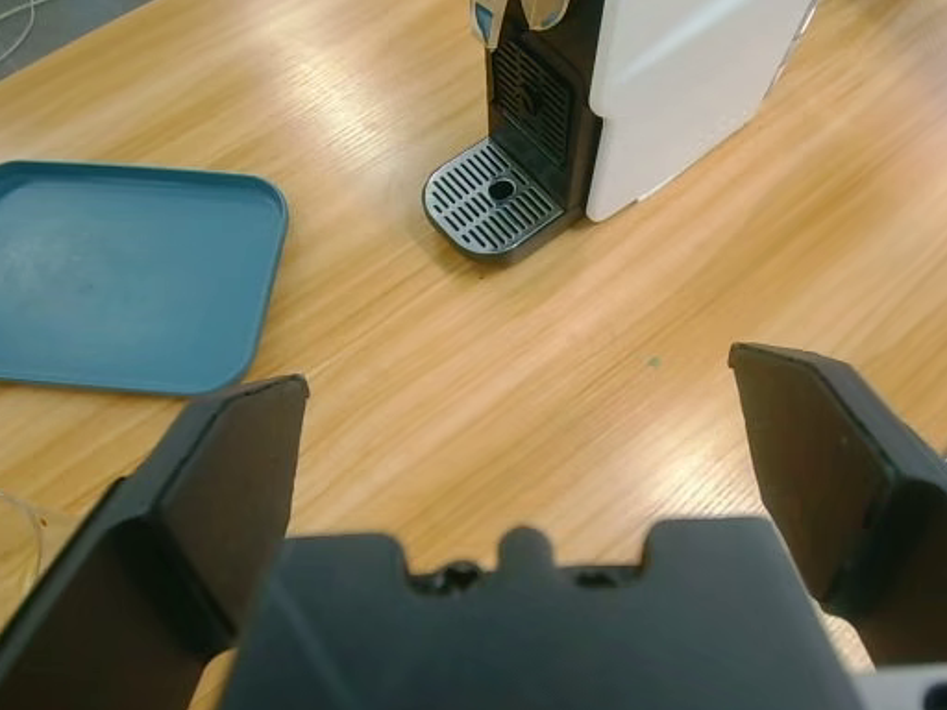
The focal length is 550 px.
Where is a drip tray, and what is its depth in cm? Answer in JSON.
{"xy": [483, 200], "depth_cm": 38.1}
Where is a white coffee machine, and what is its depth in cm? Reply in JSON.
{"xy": [637, 48], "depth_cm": 27.3}
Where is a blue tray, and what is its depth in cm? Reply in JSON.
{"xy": [113, 278], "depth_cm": 37.7}
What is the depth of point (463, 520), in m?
0.335
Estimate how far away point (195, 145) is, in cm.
41.6
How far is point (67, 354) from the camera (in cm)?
35.9
